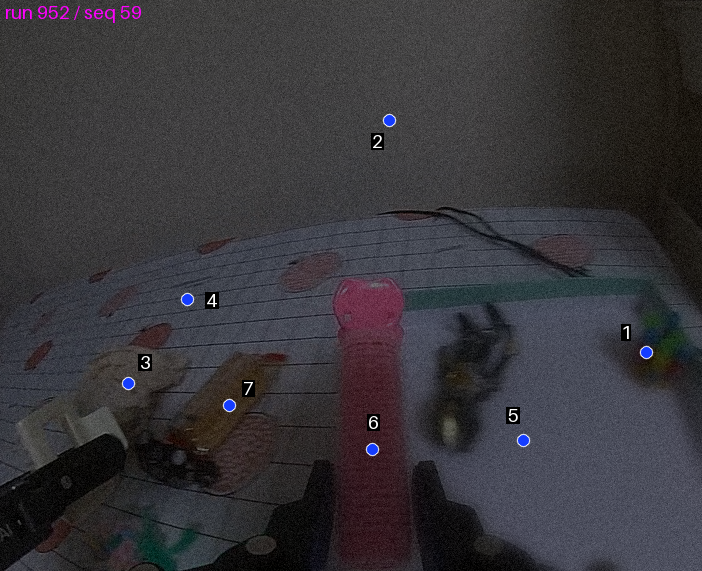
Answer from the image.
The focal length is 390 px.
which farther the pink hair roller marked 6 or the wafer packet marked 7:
the wafer packet
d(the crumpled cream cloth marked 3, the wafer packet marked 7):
9cm
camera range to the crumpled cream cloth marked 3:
26cm
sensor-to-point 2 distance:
47cm
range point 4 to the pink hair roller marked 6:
39cm
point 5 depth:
20cm
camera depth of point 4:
44cm
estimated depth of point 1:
19cm
